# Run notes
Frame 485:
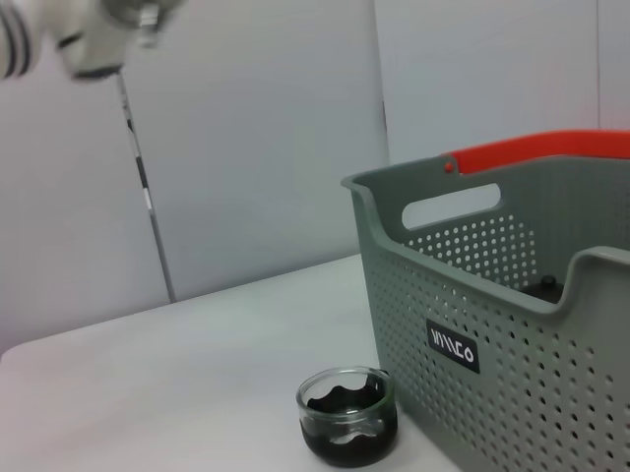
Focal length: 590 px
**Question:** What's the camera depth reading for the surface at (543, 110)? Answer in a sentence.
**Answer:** I'd estimate 64.3 cm.

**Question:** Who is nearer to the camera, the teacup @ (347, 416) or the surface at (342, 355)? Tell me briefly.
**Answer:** Closer: the teacup @ (347, 416)

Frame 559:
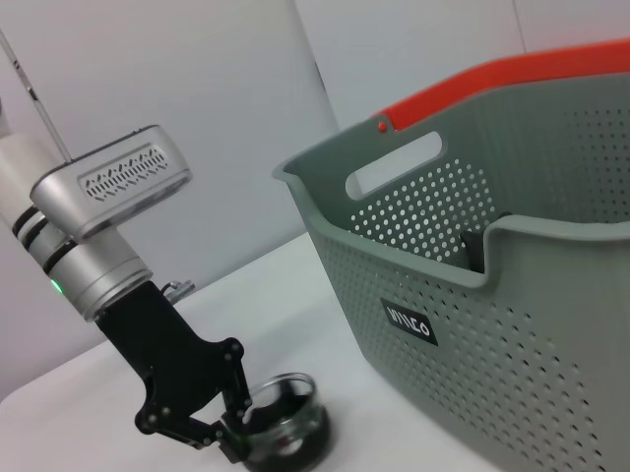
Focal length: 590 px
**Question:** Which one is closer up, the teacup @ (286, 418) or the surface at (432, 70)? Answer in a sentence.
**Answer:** The teacup @ (286, 418) sits closer.

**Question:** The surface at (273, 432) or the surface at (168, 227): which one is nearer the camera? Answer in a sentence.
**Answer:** That would be the surface at (273, 432).

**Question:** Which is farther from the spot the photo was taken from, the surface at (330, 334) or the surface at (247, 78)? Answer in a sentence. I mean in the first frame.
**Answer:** That's the surface at (247, 78).

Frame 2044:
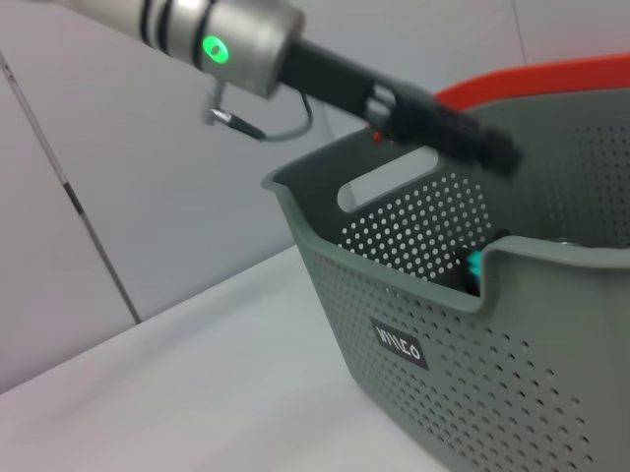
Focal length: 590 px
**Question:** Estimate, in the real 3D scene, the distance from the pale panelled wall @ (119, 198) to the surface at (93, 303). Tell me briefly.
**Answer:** Looks like 15.1 cm.

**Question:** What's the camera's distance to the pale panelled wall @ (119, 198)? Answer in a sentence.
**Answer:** The pale panelled wall @ (119, 198) sits about 80.7 cm away.

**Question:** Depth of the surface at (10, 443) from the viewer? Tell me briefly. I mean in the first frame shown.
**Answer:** Around 56.7 cm.

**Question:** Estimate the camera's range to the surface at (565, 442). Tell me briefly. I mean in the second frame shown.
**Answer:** Somewhere near 30.1 cm.

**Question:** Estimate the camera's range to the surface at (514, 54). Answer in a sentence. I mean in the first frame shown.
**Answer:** That's 66.4 cm.

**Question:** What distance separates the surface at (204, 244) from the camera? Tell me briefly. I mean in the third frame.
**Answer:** 87.0 cm.

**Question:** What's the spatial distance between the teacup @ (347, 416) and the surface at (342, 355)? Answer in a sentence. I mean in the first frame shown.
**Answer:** The distance is about 19.8 cm.

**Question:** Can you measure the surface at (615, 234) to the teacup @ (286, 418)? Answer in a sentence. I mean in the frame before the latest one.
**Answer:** I'd say 31.0 cm.

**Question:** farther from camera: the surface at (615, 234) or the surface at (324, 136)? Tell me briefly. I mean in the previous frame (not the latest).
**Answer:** Farther: the surface at (324, 136)

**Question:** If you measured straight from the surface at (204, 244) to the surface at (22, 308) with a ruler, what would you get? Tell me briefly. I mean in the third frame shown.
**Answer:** roughly 25.0 cm

